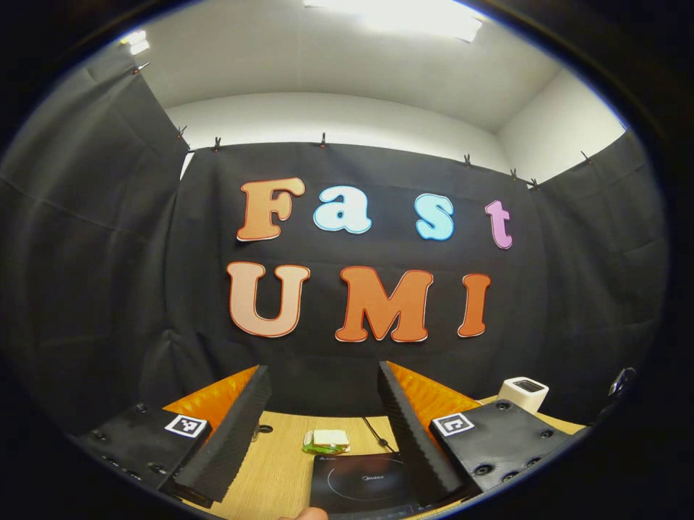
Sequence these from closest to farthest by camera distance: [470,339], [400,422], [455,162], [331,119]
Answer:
[400,422] < [470,339] < [455,162] < [331,119]

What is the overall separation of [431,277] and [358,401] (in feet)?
1.90

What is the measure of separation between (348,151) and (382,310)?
0.76 metres

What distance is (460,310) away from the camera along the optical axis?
0.79m

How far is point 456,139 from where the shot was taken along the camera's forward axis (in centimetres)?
181.5

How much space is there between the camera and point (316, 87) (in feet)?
5.85

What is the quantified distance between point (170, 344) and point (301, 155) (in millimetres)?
1014

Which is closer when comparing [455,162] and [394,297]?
[394,297]

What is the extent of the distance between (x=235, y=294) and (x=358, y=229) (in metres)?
0.52

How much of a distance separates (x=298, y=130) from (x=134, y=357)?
6.573 feet

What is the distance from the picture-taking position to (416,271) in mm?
788

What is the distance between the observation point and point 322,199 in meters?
0.84

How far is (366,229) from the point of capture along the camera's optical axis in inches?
32.51

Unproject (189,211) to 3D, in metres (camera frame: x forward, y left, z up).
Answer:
(0.758, 0.629, 0.226)

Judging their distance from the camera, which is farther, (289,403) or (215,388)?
(289,403)

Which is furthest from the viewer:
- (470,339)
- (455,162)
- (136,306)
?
(455,162)

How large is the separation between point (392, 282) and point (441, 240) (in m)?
0.28

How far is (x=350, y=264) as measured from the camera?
2.583ft

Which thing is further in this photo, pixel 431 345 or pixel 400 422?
pixel 431 345

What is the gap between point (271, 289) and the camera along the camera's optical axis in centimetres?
75.3

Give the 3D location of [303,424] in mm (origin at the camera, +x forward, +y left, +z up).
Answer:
(613, 128, -664)

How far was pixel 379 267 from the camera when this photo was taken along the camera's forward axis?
31.10 inches

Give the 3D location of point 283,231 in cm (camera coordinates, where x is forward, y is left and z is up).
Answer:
(80.4, 22.9, 11.8)
